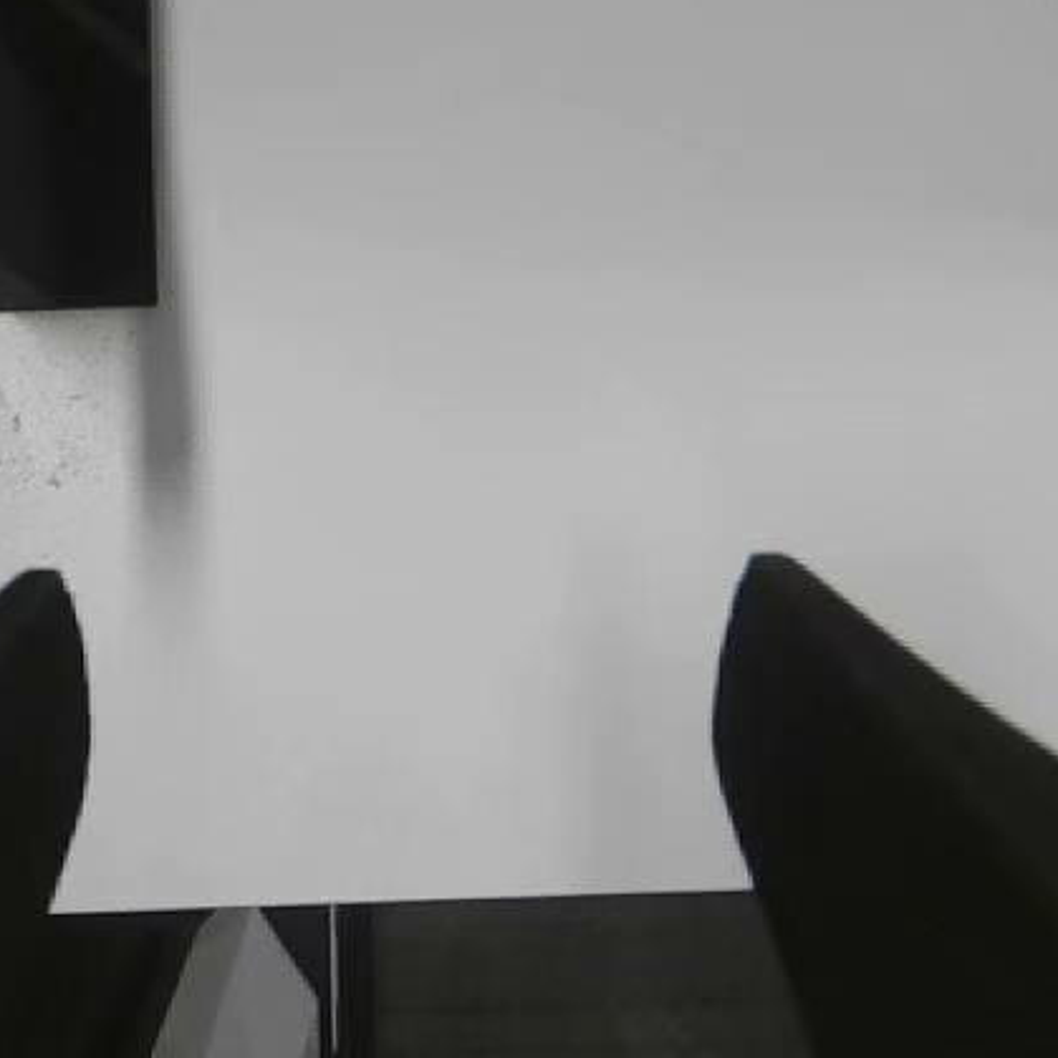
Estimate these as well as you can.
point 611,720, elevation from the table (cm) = 0.0
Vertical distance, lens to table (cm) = 39.2
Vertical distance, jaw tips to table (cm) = 26.9
